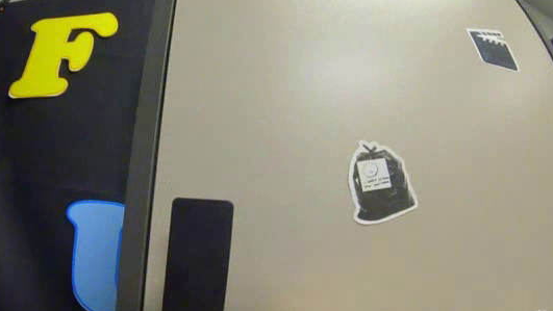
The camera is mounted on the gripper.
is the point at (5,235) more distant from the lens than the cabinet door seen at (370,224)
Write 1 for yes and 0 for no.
1
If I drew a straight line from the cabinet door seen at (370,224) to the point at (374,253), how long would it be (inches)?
0.8 inches.
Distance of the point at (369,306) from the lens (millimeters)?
179 millimeters.
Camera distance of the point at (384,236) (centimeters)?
19.2 centimeters.
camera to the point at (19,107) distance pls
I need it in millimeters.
701 millimeters.
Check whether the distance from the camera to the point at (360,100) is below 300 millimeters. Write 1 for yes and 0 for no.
1
